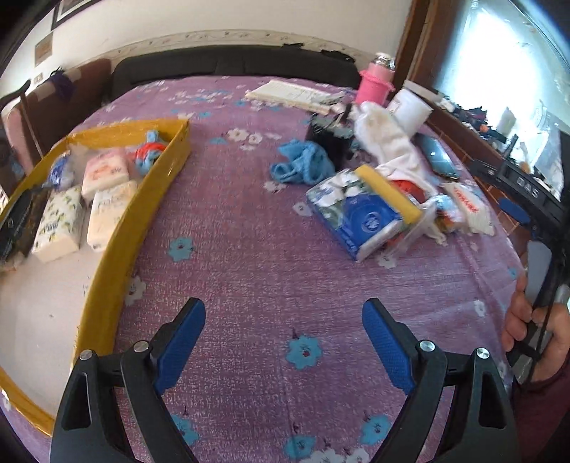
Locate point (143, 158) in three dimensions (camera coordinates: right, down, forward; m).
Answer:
(-0.141, -0.082, 0.176)

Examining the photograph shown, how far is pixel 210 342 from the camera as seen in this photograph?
0.387 feet

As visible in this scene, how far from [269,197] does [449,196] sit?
0.306 metres

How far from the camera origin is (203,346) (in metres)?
0.116

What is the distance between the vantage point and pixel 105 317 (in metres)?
0.089

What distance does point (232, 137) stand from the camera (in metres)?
0.266

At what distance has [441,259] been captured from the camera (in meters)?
0.196

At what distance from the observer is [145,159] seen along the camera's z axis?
175 mm

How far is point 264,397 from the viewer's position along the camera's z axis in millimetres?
102

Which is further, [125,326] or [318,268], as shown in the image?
[318,268]

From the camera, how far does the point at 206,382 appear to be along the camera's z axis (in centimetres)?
10.2

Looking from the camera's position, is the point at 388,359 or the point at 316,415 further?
the point at 316,415

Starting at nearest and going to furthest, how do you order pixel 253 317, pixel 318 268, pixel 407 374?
pixel 407 374 < pixel 253 317 < pixel 318 268

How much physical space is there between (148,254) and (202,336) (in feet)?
0.255

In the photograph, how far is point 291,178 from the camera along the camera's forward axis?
0.211 metres

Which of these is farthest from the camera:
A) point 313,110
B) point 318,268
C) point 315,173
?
point 313,110

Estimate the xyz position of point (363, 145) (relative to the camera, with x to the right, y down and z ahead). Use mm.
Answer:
(88, -104, 215)

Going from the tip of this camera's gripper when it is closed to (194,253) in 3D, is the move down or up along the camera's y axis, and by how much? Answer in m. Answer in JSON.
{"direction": "up", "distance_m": 0.024}

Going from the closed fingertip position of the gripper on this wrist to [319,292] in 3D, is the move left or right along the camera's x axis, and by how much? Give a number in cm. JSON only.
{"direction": "right", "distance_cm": 2.5}

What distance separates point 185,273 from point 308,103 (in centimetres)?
44.5

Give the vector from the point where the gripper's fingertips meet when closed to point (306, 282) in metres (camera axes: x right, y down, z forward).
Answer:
(0.016, -0.004, 0.025)

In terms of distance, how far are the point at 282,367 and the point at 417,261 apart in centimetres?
16.0

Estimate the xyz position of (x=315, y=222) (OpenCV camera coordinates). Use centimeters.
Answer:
(2.8, -1.6, 19.5)

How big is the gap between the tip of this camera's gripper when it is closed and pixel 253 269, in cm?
3.6

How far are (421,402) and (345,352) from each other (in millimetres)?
91

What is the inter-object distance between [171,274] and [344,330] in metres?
0.127

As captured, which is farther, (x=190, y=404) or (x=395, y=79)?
(x=395, y=79)
